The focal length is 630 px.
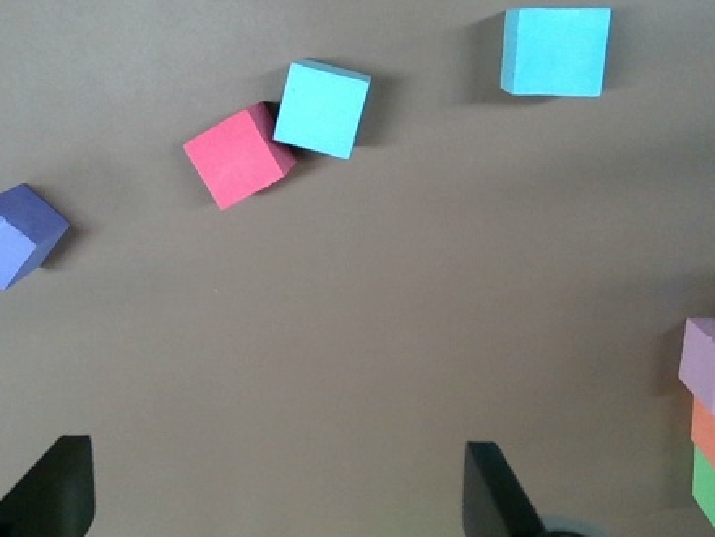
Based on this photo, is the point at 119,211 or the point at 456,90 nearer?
the point at 456,90

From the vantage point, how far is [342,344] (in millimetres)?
596

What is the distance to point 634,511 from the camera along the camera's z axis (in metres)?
0.64

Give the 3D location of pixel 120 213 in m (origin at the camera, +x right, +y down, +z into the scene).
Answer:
(-0.218, -0.051, 0.563)

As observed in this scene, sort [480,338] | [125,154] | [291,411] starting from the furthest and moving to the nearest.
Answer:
[291,411] → [480,338] → [125,154]

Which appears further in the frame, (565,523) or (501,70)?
(565,523)

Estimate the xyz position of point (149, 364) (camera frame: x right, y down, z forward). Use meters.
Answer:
(-0.207, 0.095, 0.618)

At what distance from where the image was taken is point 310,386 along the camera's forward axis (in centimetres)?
61.5

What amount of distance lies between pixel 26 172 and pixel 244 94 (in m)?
0.22

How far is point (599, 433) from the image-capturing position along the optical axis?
0.61 metres

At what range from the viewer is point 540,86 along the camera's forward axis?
447 mm

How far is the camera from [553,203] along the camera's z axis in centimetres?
53.6

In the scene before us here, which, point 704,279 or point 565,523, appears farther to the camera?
point 565,523

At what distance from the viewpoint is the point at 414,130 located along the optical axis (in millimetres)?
521

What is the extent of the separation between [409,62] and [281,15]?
11.0 centimetres

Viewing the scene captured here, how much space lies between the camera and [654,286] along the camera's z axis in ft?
1.83

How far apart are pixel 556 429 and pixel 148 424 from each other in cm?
40.5

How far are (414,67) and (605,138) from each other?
0.17 meters

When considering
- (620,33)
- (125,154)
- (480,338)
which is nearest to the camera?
(620,33)

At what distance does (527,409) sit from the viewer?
0.61m

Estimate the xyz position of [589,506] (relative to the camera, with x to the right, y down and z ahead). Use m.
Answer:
(0.227, 0.234, 0.643)

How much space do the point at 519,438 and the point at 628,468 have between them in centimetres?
10.7

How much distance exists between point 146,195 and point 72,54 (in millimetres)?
135
